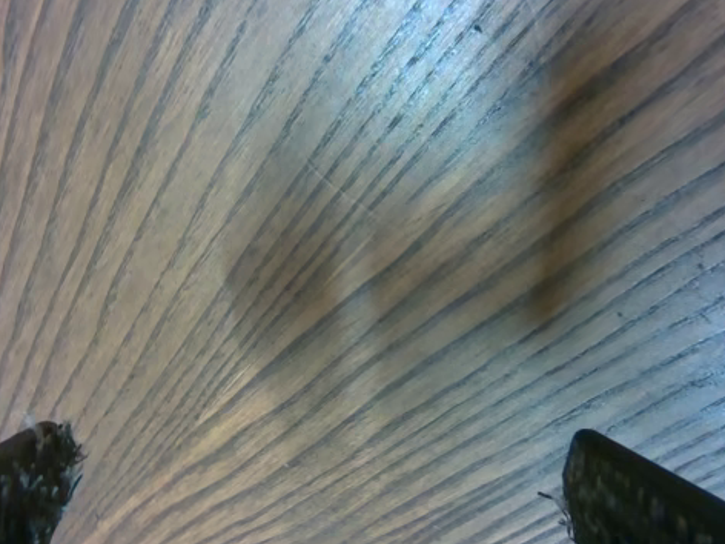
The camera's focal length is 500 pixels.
The picture puts pixel (389, 145) at a depth of twelve centimetres.
The picture puts pixel (564, 68) at a depth of ten centimetres.
The picture puts pixel (312, 192) at a depth of thirteen centimetres.
The picture puts pixel (453, 464) at a depth of fourteen centimetres.
The picture puts pixel (450, 392) at a depth of fourteen centimetres.
